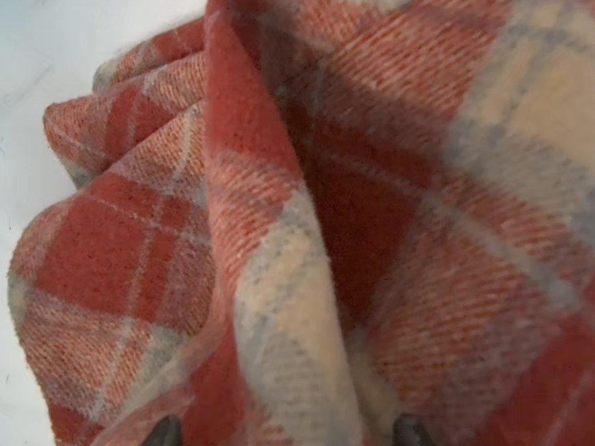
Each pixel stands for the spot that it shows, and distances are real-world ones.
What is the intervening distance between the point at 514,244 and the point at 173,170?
0.382 feet

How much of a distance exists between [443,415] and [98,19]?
24.8 cm

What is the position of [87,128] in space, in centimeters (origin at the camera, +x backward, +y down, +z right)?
(-18.3, -3.8, -9.0)

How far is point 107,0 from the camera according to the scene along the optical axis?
23.3 cm

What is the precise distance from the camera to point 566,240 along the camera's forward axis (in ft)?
0.312

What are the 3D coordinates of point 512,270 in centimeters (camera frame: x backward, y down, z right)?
(-9.9, 1.0, 4.7)

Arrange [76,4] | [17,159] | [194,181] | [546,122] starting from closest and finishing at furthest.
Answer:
1. [546,122]
2. [194,181]
3. [76,4]
4. [17,159]

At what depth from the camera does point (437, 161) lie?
107 mm

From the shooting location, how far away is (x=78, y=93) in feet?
0.825

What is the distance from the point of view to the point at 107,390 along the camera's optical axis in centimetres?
17.1

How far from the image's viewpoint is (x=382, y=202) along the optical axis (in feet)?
0.384

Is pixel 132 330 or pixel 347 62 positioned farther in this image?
pixel 132 330

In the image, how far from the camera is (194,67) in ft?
0.520

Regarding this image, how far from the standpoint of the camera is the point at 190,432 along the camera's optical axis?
9.6 cm

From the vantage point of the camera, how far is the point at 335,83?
115 millimetres

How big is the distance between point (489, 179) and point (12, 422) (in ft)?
1.142

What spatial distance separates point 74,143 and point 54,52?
0.118 meters

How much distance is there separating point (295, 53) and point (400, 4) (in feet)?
0.098

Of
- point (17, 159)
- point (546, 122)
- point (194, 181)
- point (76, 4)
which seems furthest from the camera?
point (17, 159)

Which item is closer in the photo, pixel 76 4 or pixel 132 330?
pixel 132 330

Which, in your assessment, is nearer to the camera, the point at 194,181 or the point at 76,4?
the point at 194,181

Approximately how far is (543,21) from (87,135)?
170mm

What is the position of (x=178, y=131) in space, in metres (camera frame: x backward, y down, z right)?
(-0.160, -0.032, -0.045)
